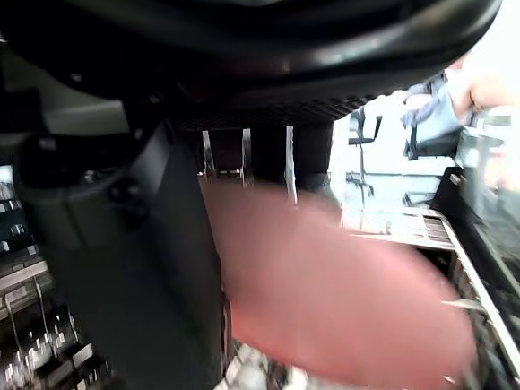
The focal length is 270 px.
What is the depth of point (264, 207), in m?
0.088
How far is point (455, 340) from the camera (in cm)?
9.4
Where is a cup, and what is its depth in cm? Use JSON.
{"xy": [330, 289], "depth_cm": 9.2}
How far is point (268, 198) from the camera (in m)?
0.087
